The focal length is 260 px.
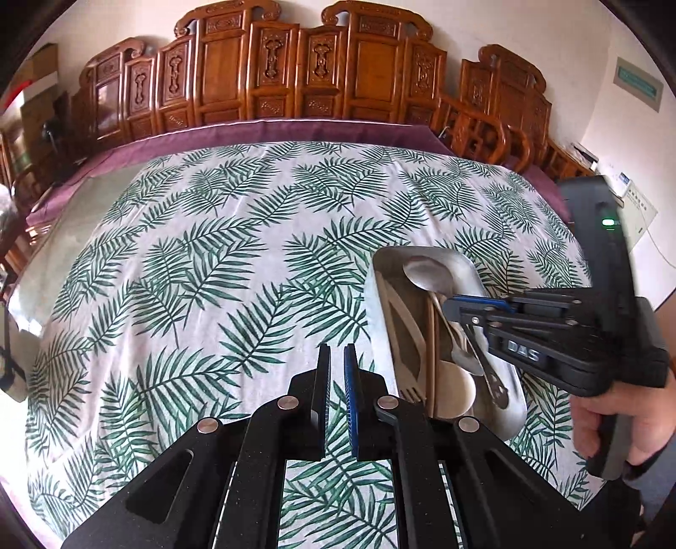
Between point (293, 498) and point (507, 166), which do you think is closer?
point (293, 498)

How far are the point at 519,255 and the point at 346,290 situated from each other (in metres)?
0.33

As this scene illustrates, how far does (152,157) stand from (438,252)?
105.0cm

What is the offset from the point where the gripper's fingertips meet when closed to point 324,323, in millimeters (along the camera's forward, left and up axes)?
(133, 13, -2)

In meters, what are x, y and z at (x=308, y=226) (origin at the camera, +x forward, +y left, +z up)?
(0.351, 0.041, 0.084)

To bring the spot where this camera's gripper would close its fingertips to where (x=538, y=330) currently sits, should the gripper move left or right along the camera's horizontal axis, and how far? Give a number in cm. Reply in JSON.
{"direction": "right", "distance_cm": 10.9}

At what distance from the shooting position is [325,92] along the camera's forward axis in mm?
923

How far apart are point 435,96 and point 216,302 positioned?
1.31m

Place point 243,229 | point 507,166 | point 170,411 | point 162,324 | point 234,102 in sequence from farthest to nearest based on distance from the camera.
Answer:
point 234,102 → point 507,166 → point 243,229 → point 162,324 → point 170,411

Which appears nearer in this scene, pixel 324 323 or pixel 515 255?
pixel 324 323

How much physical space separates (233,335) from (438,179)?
48.9 cm

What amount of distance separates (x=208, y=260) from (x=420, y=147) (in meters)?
0.91

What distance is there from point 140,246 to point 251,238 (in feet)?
0.60

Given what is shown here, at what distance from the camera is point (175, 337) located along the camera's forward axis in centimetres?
23.2

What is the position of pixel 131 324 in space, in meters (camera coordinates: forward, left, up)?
(0.230, 0.240, -0.043)

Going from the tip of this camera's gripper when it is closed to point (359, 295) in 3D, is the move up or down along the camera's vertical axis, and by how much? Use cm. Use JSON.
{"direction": "up", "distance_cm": 2.6}

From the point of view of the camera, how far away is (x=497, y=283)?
32.5 centimetres

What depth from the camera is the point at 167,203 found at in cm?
36.7

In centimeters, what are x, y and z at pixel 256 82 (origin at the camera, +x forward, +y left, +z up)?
(84.8, 36.0, 91.3)

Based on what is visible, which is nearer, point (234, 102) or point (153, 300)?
point (153, 300)

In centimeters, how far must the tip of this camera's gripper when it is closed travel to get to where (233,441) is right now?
7.4

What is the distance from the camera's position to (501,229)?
1.350ft

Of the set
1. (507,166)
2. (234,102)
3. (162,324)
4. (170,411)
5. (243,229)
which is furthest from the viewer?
(234,102)

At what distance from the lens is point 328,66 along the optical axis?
840mm

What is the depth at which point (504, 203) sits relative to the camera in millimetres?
481

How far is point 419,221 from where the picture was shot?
38.6 centimetres

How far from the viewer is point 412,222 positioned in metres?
0.38
